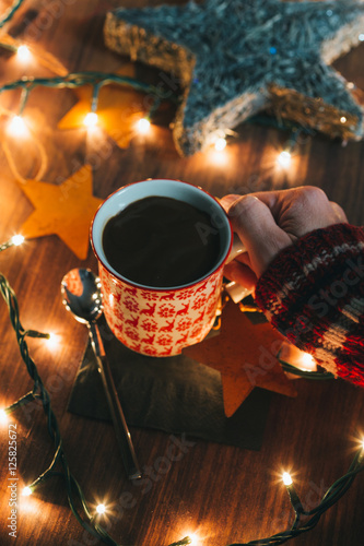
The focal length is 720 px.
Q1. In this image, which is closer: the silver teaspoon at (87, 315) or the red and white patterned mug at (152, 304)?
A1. The red and white patterned mug.

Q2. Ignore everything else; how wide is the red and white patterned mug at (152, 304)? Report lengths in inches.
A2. 2.7 inches.

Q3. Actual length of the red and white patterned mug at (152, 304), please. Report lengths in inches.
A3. 3.9 inches.

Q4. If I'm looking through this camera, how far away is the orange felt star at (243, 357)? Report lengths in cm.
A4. 43.9 centimetres.

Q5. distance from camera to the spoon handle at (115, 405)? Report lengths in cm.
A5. 42.7 centimetres.

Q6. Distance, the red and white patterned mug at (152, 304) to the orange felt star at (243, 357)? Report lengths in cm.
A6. 8.2 centimetres.

